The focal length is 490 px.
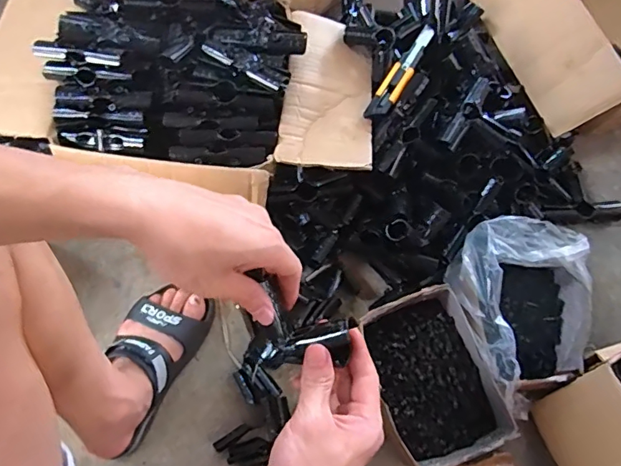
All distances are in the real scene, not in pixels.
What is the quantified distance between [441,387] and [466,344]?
7.0 centimetres

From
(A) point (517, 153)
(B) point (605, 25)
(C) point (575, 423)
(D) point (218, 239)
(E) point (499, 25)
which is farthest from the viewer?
(B) point (605, 25)

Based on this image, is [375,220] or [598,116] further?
[598,116]

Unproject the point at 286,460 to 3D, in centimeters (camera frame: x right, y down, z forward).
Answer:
(-1.7, 15.7, 33.7)

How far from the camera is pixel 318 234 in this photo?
2.436 ft

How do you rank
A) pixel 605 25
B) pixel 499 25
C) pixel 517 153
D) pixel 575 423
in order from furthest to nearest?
pixel 605 25 → pixel 499 25 → pixel 517 153 → pixel 575 423

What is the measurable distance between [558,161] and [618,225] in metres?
0.151

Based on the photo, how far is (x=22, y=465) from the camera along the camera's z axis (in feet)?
1.378

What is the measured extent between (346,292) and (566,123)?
44.9cm

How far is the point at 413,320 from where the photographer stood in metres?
0.695

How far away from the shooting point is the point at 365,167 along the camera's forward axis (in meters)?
0.691

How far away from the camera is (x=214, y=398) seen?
2.285 ft

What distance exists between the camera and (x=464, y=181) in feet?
2.337

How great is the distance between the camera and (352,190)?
29.01 inches

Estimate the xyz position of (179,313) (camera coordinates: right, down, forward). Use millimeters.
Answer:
(-186, 114, 691)

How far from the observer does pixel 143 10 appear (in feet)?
2.316

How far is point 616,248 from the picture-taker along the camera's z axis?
81.6cm

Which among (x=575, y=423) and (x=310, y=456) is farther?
(x=575, y=423)

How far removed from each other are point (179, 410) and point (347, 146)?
0.448 m

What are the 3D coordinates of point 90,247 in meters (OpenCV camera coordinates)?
(-0.347, 0.023, 0.769)

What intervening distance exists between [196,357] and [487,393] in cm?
41.0

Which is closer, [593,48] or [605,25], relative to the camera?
[593,48]

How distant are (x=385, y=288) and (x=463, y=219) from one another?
0.156m
